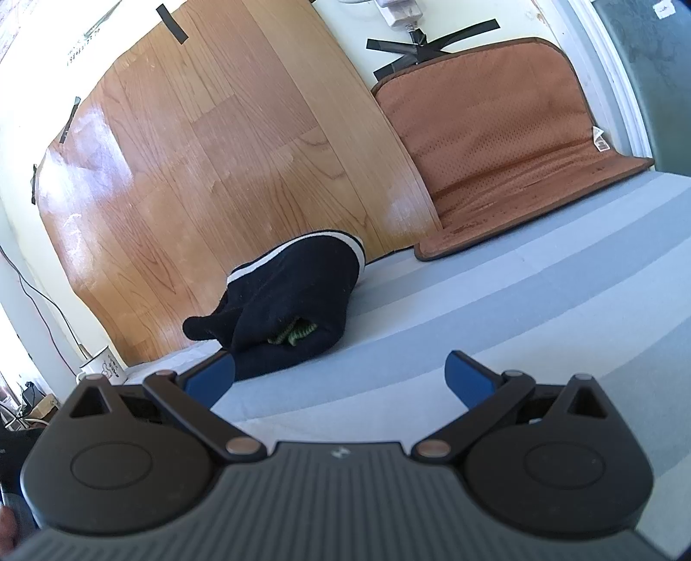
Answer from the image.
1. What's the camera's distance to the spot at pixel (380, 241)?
40.1 centimetres
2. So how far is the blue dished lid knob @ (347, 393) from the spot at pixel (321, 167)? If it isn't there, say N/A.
N/A
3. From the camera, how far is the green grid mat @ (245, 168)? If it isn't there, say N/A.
N/A
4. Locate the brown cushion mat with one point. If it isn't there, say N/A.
(510, 143)
